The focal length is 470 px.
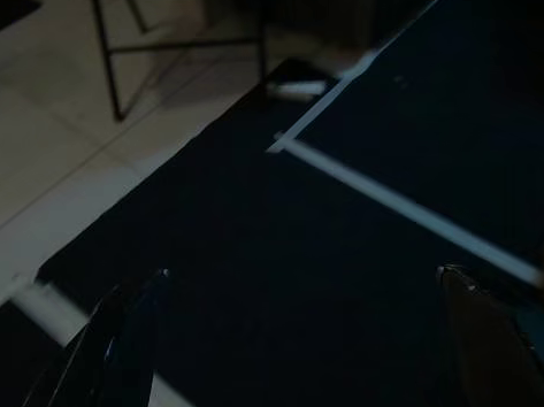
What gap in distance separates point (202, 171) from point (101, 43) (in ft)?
1.330

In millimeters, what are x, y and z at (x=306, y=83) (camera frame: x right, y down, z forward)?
(87, -305, 1193)

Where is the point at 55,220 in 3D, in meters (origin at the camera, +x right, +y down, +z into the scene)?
(-0.478, 0.037, 1.021)

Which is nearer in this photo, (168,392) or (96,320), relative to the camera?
(96,320)

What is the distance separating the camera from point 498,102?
3.636ft

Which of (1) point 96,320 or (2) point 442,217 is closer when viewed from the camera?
(1) point 96,320

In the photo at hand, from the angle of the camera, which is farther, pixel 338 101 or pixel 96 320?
pixel 338 101

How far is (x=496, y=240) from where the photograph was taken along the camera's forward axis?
888mm

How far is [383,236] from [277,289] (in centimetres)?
23.4

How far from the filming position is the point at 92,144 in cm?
115.2

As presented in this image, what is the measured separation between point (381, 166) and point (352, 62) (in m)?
0.371

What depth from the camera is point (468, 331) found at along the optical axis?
3.67 inches

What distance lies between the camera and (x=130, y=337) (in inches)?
3.37

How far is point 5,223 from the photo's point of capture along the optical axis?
1036 mm

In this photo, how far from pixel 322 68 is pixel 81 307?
0.831 m

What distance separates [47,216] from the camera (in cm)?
103.1

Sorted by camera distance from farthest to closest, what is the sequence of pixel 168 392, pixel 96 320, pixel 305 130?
pixel 305 130 → pixel 168 392 → pixel 96 320

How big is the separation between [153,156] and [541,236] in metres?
0.840

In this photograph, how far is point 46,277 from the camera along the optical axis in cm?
93.0

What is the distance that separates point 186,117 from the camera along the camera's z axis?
3.859 feet

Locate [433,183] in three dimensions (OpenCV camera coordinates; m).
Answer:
(0.337, -0.042, 0.980)

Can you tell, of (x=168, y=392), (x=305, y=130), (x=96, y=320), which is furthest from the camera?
(x=305, y=130)

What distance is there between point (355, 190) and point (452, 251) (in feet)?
0.750
